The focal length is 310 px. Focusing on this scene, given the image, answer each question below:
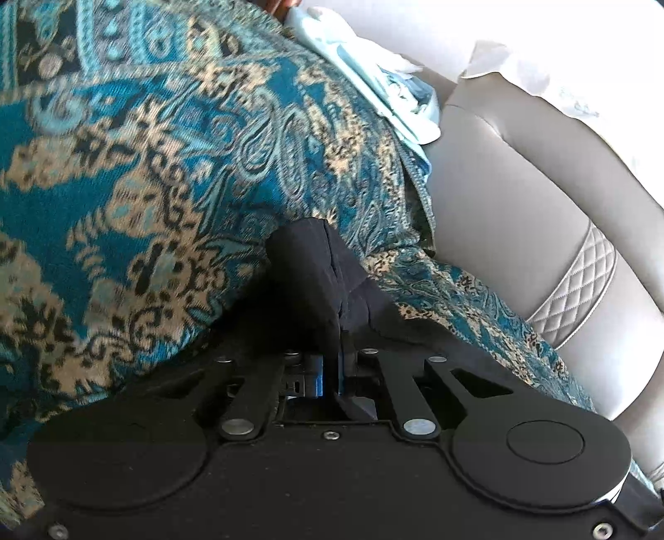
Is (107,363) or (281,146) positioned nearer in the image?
(107,363)

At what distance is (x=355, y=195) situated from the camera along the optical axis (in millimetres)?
284

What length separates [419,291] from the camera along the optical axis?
32.8 centimetres

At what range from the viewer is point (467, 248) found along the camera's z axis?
0.450 meters

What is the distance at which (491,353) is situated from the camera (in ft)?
0.956

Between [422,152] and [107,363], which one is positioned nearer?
[107,363]

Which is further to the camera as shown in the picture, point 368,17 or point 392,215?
point 368,17

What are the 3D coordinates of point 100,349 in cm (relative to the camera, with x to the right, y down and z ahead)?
(-9.9, 3.8, 10.2)

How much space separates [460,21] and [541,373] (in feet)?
2.794

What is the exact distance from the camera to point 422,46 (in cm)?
66.7

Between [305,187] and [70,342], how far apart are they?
6.91 inches

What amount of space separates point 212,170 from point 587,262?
0.527 metres

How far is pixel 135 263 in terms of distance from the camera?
0.378 ft

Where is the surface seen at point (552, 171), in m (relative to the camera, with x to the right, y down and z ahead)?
(0.382, -0.155, 0.416)

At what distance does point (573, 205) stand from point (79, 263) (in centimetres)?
60.1

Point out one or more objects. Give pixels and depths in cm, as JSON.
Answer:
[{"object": "teal paisley throw", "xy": [145, 174], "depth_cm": 11.4}]

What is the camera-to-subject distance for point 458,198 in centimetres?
45.3

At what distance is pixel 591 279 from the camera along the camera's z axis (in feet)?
1.205
